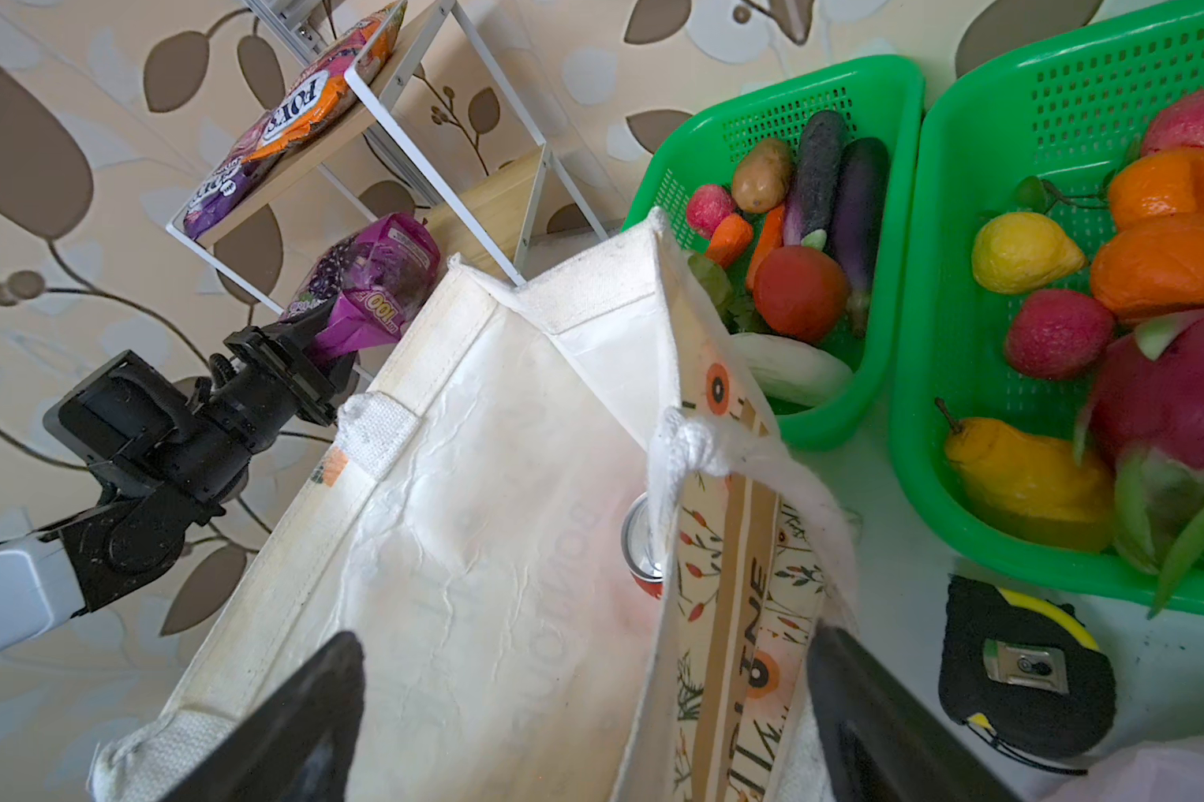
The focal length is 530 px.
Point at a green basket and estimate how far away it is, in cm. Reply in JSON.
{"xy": [1050, 110], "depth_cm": 40.1}
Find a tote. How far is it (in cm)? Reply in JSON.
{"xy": [577, 708], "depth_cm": 31.1}
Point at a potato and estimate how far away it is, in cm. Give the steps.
Location: (760, 182)
Endpoints: (754, 213), (769, 138)
Size in pixels = sqrt((769 - 754)**2 + (213 - 138)**2) = 76 px
Real size ~ 7.4 cm
Distance from the camera = focal length * real size / size in pixels = 530 * 7.4 / 76 = 51.6 cm
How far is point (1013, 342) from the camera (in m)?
0.337
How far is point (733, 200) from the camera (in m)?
0.567
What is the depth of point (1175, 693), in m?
0.256
